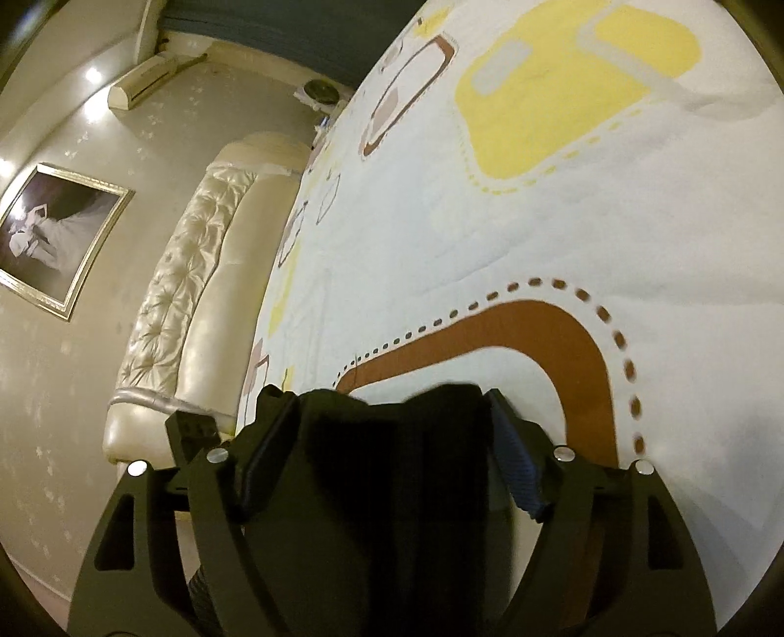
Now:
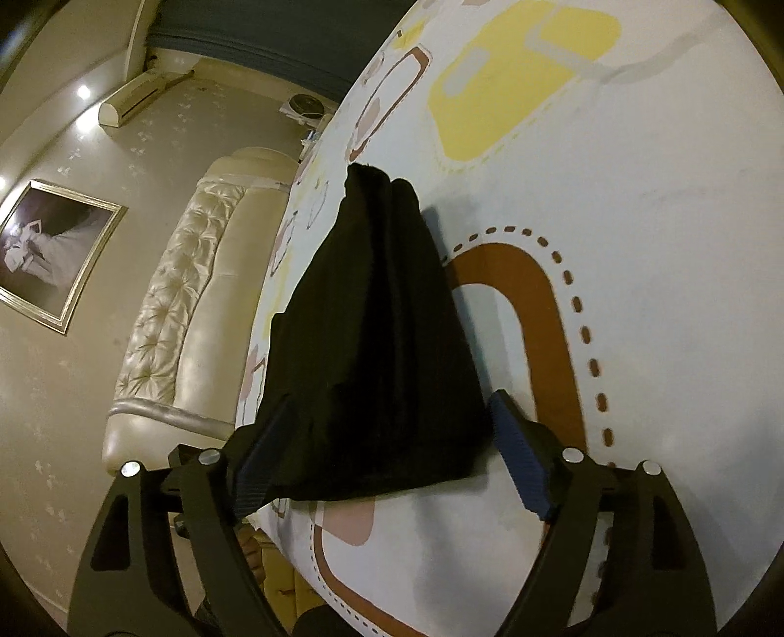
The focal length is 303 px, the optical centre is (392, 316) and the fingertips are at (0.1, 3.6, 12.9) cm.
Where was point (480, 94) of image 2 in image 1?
[522, 97]
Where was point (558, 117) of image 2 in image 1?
[629, 144]
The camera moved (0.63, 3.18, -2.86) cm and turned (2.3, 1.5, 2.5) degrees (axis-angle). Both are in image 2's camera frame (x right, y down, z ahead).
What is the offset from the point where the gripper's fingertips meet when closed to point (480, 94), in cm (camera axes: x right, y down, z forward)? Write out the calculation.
In image 1: (522, 97)
Lens distortion: too large to triangulate
Depth ≈ 18.4 cm
Right of the camera ≈ 7.0 cm
Down from the camera ≈ -17.5 cm
From the fingertips = (right, down, depth) − fingertips = (7.0, -17.5, 18.4) − (0.1, 3.6, 12.9) = (6.9, -21.1, 5.5) cm
Between the fingers? no
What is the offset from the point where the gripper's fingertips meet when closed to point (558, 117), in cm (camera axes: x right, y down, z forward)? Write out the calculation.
In image 1: (629, 144)
Lens distortion: too large to triangulate
Depth ≈ 11.5 cm
Right of the camera ≈ 8.7 cm
Down from the camera ≈ -10.5 cm
From the fingertips = (right, down, depth) − fingertips = (8.7, -10.5, 11.5) − (0.1, 3.6, 12.9) = (8.6, -14.1, -1.4) cm
Between the fingers? no
